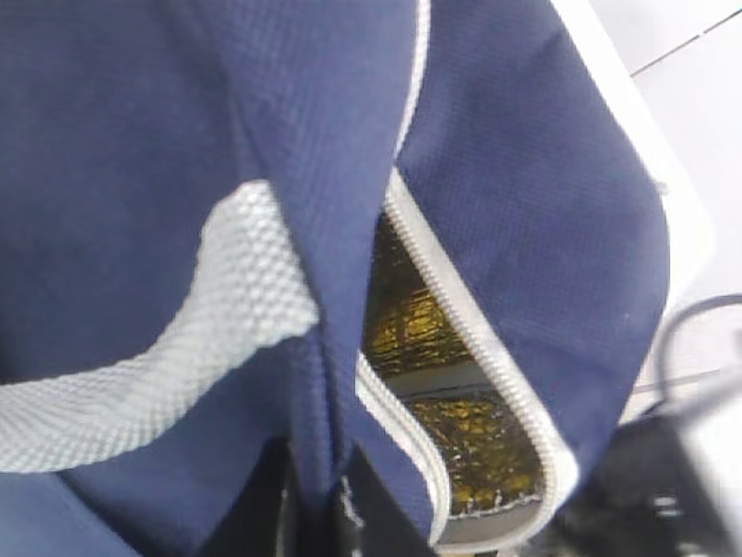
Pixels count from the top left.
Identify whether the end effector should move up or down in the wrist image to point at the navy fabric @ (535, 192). up
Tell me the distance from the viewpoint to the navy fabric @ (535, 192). about 16.7 cm
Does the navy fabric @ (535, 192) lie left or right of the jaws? right
